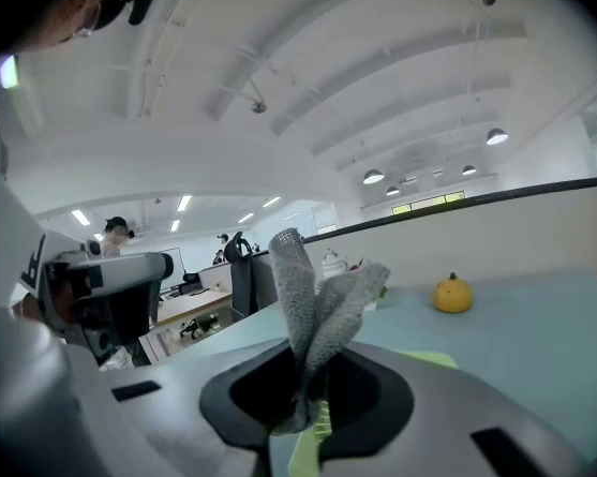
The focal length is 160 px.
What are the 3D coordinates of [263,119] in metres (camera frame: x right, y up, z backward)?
(-0.731, 2.370, -2.862)

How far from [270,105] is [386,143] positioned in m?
3.490

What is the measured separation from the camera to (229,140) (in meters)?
2.743

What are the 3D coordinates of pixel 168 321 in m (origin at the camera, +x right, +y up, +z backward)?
(-0.855, -0.509, -0.825)

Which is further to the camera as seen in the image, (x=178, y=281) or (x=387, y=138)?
(x=387, y=138)

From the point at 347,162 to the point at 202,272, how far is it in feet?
16.641

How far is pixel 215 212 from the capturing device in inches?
210.74

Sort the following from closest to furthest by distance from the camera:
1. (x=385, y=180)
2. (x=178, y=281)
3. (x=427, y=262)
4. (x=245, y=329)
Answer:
(x=427, y=262)
(x=245, y=329)
(x=178, y=281)
(x=385, y=180)

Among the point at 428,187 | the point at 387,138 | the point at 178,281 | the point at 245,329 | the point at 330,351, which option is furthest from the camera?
the point at 428,187

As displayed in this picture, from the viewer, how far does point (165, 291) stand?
2.889 meters

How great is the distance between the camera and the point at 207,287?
1.745 meters

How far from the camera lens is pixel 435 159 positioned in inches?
161.64

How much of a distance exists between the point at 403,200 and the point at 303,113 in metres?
4.562

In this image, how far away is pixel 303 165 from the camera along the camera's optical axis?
13.241ft

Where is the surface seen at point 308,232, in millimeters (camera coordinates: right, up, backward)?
(323, 219, -5458)

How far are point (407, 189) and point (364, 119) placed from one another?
3.161 m

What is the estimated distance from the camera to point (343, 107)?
2922mm

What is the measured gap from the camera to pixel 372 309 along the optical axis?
404 mm

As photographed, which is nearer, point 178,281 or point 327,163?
point 178,281

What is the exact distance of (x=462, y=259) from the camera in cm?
34.6

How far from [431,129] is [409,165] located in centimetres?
156.9

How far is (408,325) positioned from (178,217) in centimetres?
608.8

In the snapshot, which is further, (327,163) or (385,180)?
(385,180)
